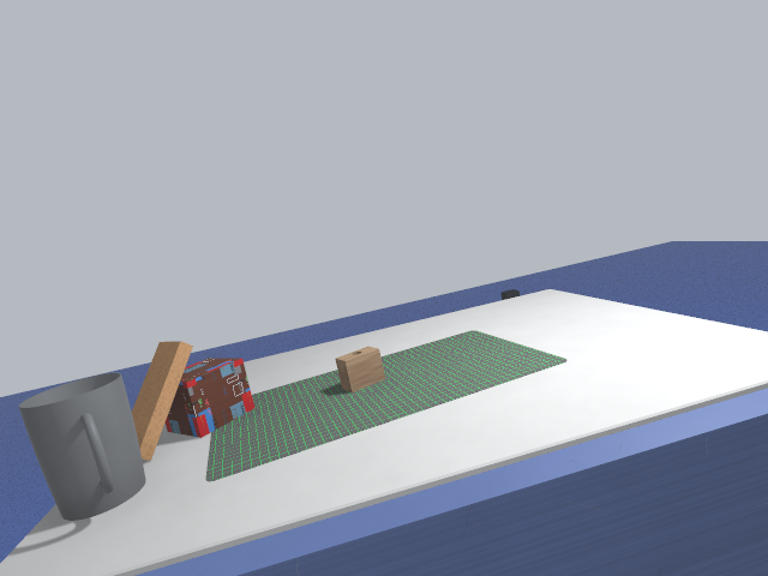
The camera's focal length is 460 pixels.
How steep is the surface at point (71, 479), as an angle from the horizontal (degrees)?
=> 87
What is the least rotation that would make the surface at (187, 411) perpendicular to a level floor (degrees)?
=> 1
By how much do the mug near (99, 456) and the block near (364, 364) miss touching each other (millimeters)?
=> 284
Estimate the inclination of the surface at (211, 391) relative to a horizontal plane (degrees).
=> 90
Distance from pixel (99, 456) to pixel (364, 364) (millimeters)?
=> 363
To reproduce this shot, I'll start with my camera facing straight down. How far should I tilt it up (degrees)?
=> 82
